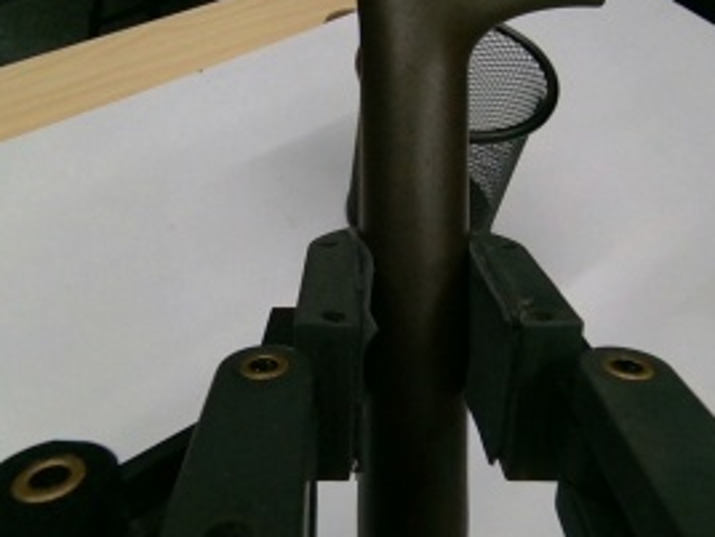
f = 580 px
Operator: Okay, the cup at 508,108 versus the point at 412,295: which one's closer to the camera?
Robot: the point at 412,295
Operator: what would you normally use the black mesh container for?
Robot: it's normally used for holding pens, pencils and other small desk items.
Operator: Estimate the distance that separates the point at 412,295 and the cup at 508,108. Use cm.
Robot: approximately 22.2 cm
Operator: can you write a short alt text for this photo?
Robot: a black robot gripper holds a dark, rounded shaft upright over a white surface, with a mesh cup behind it.
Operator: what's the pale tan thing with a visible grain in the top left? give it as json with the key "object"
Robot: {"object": "strip of wood"}
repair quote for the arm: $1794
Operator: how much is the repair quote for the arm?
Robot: the repair quote for the arm is $1794.
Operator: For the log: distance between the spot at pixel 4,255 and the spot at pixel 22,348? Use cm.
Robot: approximately 5.8 cm
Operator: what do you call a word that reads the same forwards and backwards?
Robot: it's called a palindrome, like "level".
